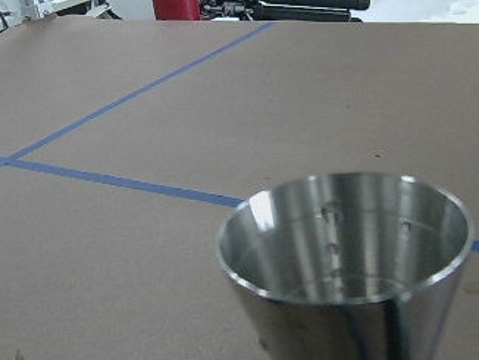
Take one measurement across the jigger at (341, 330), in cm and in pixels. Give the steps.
Real span ≈ 3.6 cm
Edges: (242, 304), (432, 355)
Span in the image = √((432 − 242)² + (355 − 304)²) = 197 px
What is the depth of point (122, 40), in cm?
81.5
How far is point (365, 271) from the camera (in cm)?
14.6
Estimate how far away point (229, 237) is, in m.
0.135
